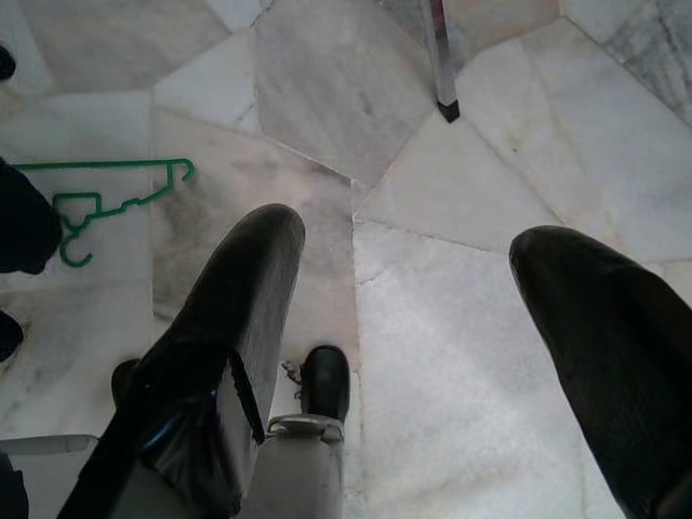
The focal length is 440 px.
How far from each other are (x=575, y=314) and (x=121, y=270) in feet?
2.26

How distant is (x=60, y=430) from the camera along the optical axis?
2.078ft

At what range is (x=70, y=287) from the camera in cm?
64.8

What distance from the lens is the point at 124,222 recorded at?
658 millimetres

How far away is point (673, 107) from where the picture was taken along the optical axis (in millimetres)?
681

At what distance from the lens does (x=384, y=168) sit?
26.16 inches

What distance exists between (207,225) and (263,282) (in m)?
0.62

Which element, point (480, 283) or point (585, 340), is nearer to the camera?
point (585, 340)

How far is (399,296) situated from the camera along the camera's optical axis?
2.125 feet

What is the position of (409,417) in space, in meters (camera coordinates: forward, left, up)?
(0.634, -0.086, -0.237)

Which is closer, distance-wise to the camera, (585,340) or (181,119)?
(585,340)

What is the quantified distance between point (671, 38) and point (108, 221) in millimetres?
917

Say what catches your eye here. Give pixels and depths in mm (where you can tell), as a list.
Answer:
- marble floor [454,358]: 641 mm
- green hanger [100,211]

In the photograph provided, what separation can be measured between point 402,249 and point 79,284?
48.5 cm

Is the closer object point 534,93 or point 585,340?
point 585,340

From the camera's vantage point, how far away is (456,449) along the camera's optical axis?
63.2 centimetres

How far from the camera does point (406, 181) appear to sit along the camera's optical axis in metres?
0.66

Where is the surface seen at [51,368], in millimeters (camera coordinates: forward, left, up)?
(639, 439, -168)
